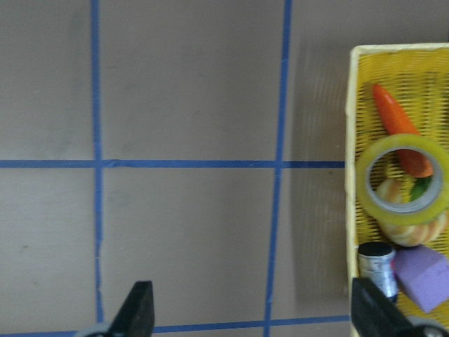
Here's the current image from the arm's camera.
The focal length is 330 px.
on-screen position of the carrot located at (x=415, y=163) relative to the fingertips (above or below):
above
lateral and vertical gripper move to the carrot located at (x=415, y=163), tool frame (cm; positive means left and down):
-23.6, -3.5
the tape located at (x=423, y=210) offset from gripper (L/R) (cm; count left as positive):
-22.3
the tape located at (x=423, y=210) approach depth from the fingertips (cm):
22.9
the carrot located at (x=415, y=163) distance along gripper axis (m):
0.274
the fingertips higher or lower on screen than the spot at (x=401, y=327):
higher
